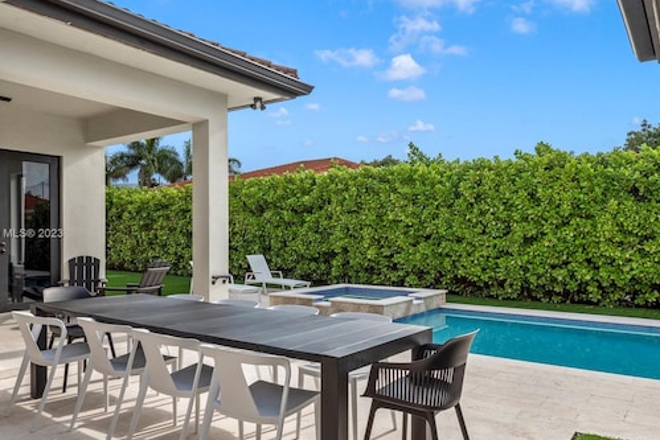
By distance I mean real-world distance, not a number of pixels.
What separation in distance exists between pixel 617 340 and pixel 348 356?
690cm

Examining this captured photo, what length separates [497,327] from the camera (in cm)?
953

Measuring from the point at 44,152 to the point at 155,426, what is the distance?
7.68 meters

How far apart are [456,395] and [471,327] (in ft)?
21.2

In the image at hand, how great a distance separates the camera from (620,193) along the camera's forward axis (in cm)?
994

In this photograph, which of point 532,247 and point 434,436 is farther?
point 532,247

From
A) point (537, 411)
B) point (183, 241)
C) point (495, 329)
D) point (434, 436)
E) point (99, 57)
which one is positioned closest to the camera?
point (434, 436)

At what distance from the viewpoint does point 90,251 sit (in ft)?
36.3

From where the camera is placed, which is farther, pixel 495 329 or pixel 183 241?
pixel 183 241

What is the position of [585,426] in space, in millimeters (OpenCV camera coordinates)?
(2039, 1651, 4369)

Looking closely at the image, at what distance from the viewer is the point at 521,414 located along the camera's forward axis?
15.3 ft

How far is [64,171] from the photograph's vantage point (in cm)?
1061

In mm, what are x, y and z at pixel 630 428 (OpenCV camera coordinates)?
(2361, 1646, 4310)

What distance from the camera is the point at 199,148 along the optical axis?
8636mm

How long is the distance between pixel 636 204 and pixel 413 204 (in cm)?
428

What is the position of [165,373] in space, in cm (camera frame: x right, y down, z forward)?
(-113, 106, 370)

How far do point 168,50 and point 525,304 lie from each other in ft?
26.5

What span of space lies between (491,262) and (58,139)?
8926 mm

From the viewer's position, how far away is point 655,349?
7883mm

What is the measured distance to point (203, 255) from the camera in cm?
863

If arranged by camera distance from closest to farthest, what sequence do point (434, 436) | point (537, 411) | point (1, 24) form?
point (434, 436) → point (537, 411) → point (1, 24)

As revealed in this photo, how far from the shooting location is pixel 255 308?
17.1 feet

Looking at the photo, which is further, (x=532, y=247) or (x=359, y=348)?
(x=532, y=247)
